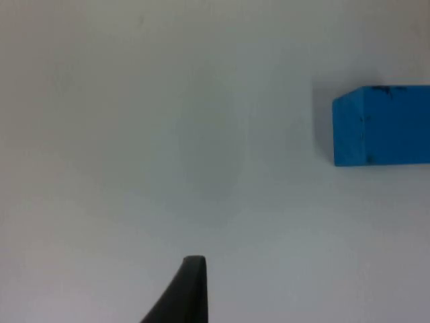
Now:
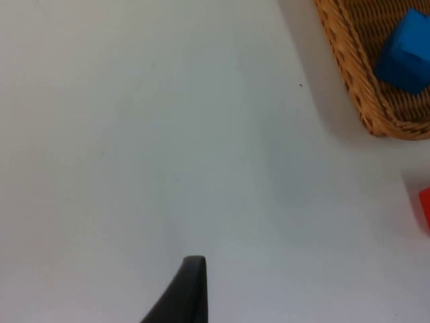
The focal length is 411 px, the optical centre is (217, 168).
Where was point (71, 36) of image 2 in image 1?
out of view
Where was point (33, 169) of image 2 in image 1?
[55, 35]
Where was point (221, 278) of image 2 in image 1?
[276, 196]
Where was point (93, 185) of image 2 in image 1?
[129, 65]
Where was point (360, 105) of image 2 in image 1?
out of view
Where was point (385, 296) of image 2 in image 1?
out of view
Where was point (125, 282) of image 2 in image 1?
[165, 189]
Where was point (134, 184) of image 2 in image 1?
[180, 70]
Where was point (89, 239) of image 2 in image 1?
[123, 132]
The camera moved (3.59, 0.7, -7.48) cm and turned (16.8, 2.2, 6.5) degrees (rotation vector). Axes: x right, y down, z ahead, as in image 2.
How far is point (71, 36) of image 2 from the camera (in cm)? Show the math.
Match in image 1: out of view, so can't triangulate
Depth by eye: about 42.3 cm
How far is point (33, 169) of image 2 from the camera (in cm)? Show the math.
Match in image 1: (55, 35)
Lens distortion: small
Corrected for the turn = (55, 35) rotated by (-16.8, -2.2, -6.5) degrees = (37, 178)
Shift in y = 178 - 169 = 9 px, too small to triangulate
Depth by eye: about 37.5 cm
